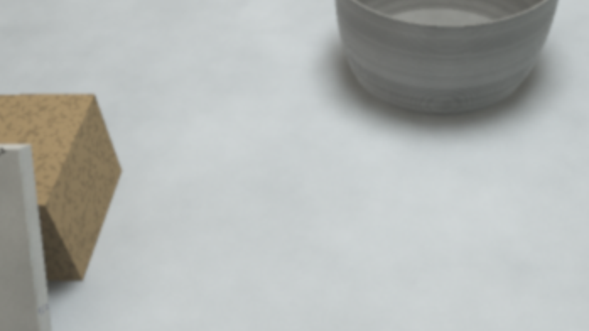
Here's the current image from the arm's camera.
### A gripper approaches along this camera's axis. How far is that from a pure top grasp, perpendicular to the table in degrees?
47

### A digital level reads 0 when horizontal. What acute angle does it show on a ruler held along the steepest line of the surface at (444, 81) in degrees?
82

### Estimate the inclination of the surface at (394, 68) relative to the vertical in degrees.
6

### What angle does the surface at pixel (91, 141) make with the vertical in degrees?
0

